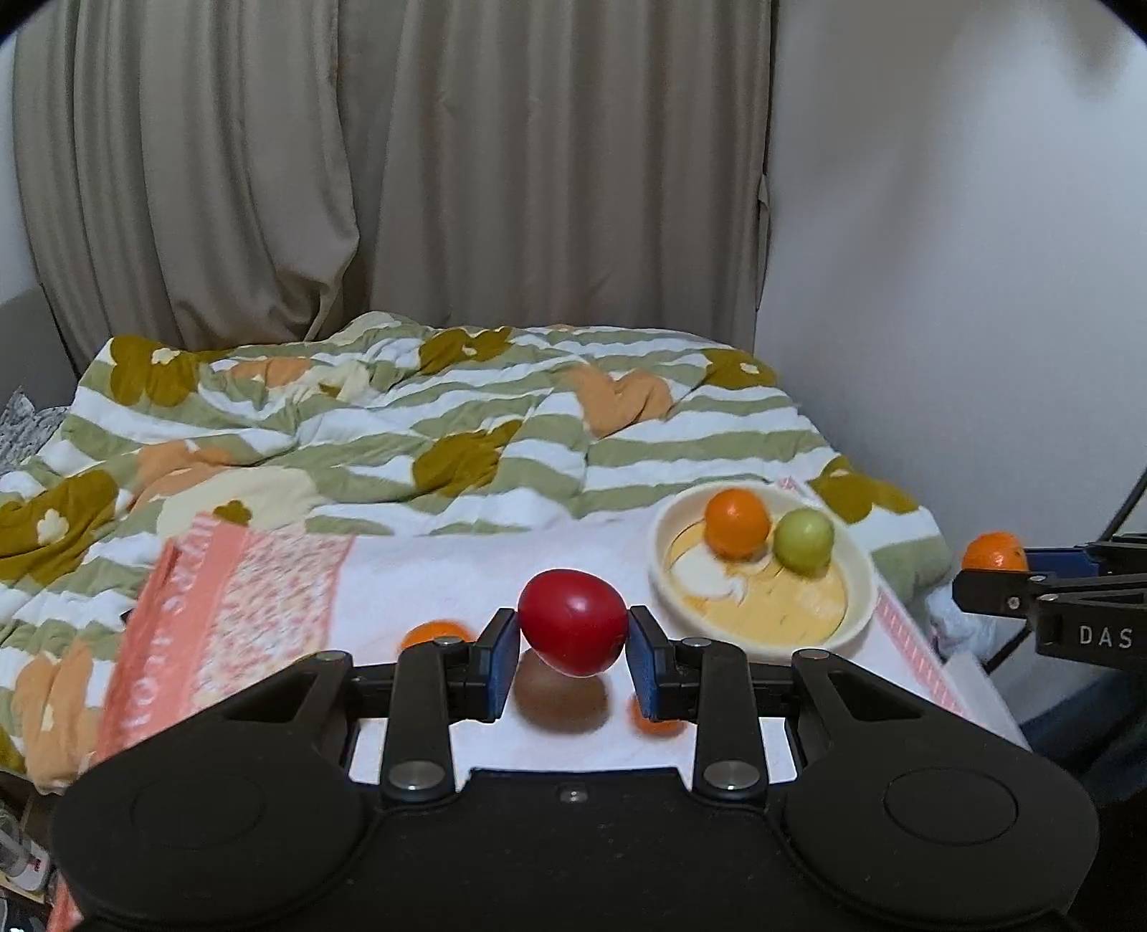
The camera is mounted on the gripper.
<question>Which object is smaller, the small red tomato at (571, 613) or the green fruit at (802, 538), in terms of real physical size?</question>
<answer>the small red tomato</answer>
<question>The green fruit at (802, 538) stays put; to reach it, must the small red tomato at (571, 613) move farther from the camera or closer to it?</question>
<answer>farther</answer>
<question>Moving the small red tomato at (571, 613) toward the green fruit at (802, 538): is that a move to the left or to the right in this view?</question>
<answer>right</answer>
